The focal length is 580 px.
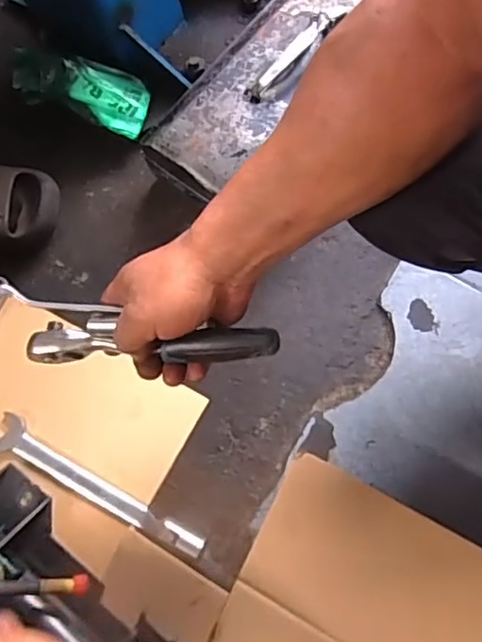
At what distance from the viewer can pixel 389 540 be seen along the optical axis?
0.559m

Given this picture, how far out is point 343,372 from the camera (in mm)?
693

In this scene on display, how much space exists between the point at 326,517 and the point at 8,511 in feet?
0.952

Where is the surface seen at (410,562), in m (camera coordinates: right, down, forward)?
(0.154, 0.200, 0.552)

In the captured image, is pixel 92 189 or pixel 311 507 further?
pixel 92 189

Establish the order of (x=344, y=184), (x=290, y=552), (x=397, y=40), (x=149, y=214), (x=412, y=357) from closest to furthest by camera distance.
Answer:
(x=397, y=40) → (x=344, y=184) → (x=290, y=552) → (x=412, y=357) → (x=149, y=214)

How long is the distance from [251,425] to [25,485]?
233 mm

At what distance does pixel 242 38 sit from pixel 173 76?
0.114m

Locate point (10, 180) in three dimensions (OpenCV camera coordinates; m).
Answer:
(-0.299, -0.195, 0.766)

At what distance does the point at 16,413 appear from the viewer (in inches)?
24.90

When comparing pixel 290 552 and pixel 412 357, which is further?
pixel 412 357

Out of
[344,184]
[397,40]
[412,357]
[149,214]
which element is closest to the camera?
[397,40]

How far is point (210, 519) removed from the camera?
0.682 metres

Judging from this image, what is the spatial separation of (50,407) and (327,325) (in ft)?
1.035

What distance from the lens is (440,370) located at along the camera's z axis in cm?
66.5

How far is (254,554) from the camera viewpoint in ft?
1.859

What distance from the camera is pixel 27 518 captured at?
0.586m

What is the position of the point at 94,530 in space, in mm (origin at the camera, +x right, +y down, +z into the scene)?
(-125, 174, 584)

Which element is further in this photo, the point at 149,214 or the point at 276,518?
the point at 149,214

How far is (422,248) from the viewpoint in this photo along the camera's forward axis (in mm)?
420

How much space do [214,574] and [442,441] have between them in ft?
0.888

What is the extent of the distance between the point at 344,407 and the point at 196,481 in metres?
0.182

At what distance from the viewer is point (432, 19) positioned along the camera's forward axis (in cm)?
28.4
